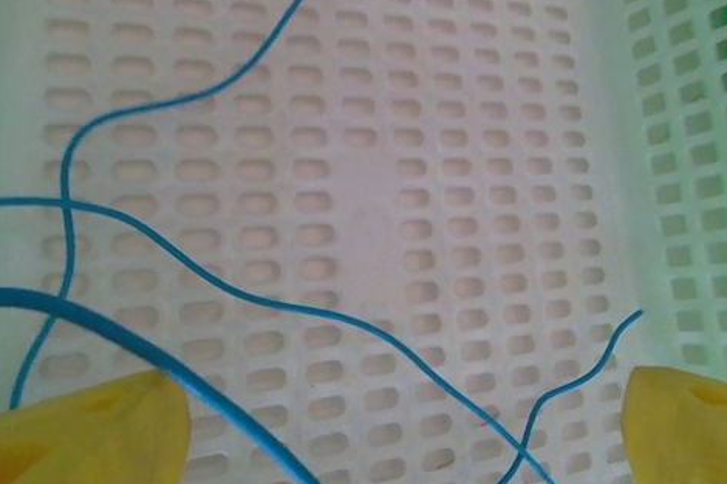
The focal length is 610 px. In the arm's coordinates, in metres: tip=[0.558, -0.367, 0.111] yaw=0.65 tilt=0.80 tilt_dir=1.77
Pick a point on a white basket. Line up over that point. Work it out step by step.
White basket: at (410, 160)
Spot straight below the gripper: (289, 374)
Error right in the image ≈ 0.036 m
Error up in the image ≈ 0.062 m
Image right, in the arm's axes = (cos(yaw), sin(yaw)) = (cos(0.65), sin(0.65)) = (0.796, 0.605)
Image up, in the arm's axes = (-sin(yaw), cos(yaw)) = (-0.605, 0.796)
Move = error right × image right + error up × image up = 0.036 × (0.796, 0.605) + 0.062 × (-0.605, 0.796) = (-0.009, 0.071) m
Goal = tip + move = (0.558, -0.367) + (-0.009, 0.071) = (0.549, -0.296) m
Length of the move = √((-0.009)² + 0.071²) = 0.072 m
Lined up to begin with (within 0.02 m)? 0.072 ≥ 0.02, so no
